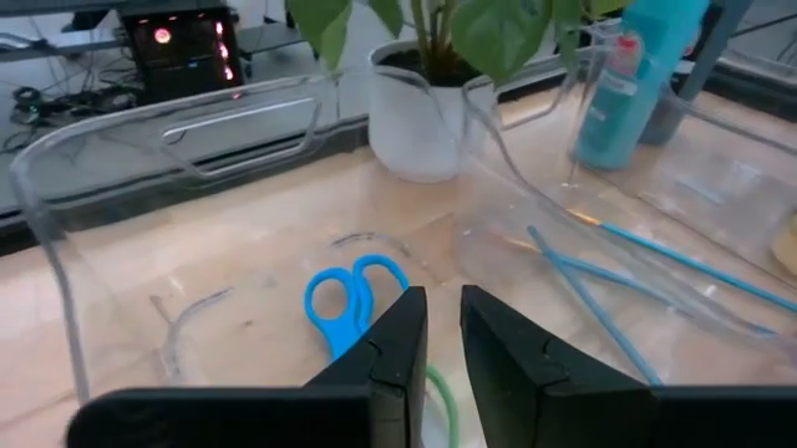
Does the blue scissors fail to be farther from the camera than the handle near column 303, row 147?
yes

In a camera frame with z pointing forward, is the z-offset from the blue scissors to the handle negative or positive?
positive

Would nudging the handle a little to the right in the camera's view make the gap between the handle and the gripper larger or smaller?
smaller

